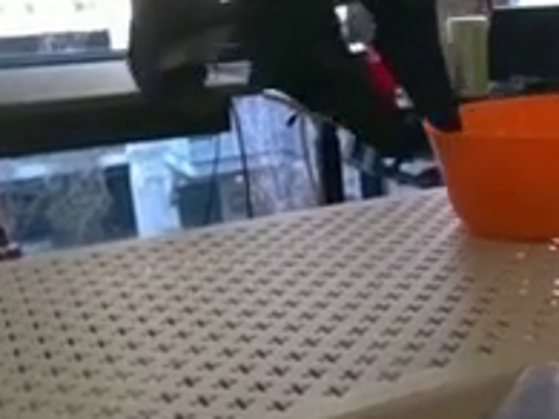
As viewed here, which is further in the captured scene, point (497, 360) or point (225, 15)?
point (225, 15)

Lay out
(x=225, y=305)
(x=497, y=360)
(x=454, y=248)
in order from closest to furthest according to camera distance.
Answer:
(x=497, y=360) < (x=225, y=305) < (x=454, y=248)

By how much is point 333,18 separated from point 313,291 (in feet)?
0.413

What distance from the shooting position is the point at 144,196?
352.1 centimetres

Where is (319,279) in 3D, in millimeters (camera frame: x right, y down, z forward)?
(16, 26, 352)

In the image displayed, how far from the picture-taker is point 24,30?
3390 millimetres

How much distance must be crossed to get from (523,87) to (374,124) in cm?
238.2

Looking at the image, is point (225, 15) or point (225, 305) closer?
point (225, 305)

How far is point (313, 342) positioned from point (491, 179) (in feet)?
0.414

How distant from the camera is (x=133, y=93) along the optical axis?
1.210 meters

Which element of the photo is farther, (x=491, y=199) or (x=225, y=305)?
(x=491, y=199)

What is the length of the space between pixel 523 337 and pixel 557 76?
8.717ft

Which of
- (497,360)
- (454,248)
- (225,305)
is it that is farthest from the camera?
(454,248)

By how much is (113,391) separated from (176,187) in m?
3.275

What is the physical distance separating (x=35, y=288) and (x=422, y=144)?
0.554 ft

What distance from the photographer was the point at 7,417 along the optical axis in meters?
0.263

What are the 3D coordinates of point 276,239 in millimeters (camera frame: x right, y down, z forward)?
(0, 13, 415)

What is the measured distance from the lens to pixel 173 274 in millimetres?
378

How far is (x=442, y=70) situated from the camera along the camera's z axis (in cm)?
38.9

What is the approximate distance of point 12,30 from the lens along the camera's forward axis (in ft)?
11.107

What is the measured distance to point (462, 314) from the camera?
0.968ft

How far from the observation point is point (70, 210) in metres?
3.526

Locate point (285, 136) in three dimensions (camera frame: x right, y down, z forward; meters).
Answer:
(0.034, -0.253, 3.337)
